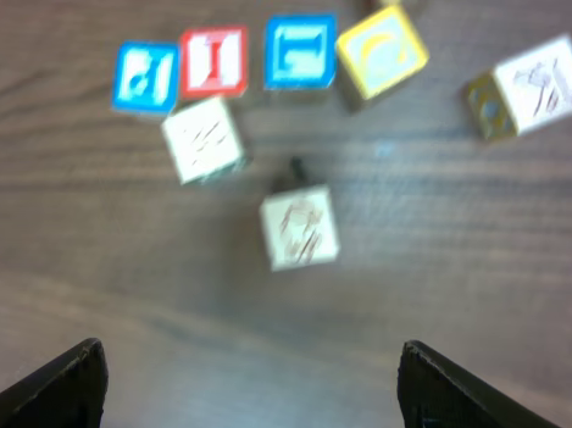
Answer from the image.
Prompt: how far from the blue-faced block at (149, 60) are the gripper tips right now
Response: 5.7 inches.

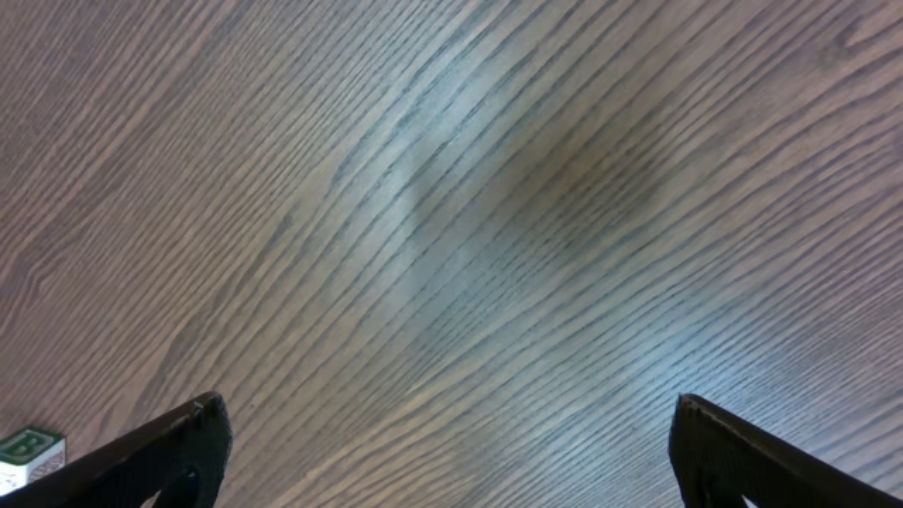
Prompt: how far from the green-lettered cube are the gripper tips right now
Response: 14.0 inches.

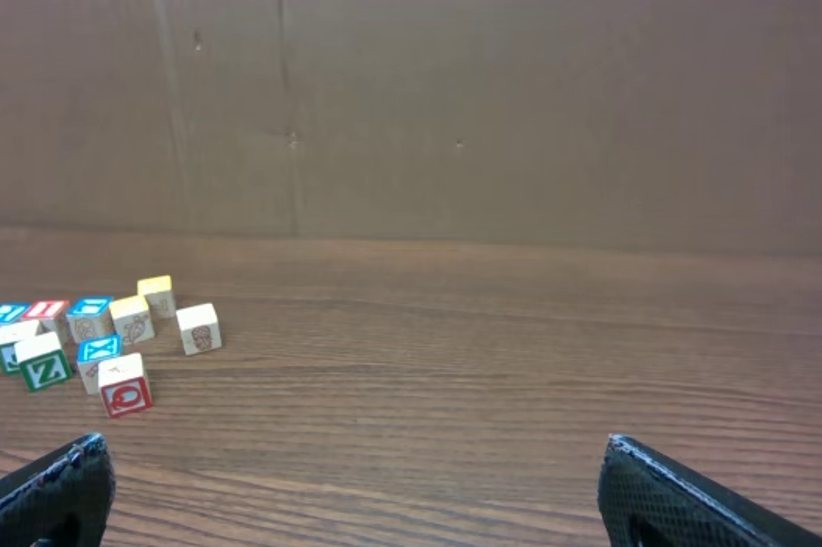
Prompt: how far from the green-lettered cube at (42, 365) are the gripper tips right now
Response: 14.9 inches.

